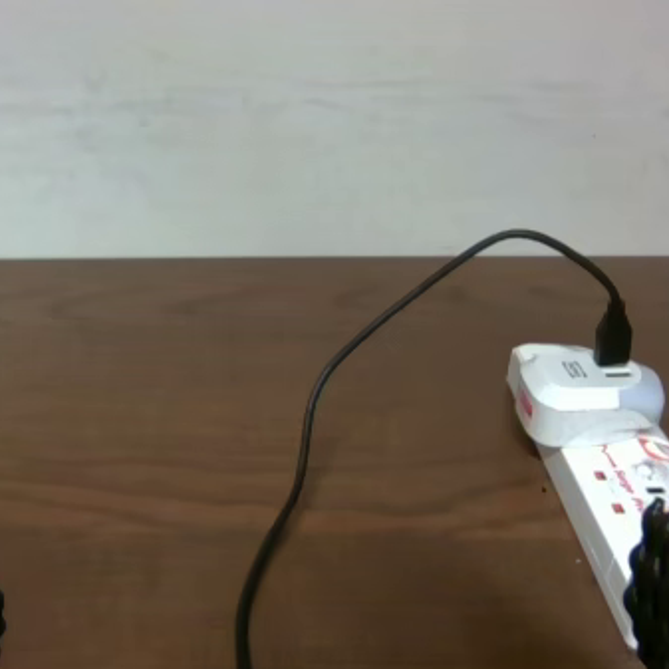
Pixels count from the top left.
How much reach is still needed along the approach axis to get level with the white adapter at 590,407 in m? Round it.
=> approximately 0.21 metres
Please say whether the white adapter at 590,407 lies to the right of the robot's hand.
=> yes
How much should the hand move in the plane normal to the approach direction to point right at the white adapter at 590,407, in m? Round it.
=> right 0.14 metres, down 0.08 metres
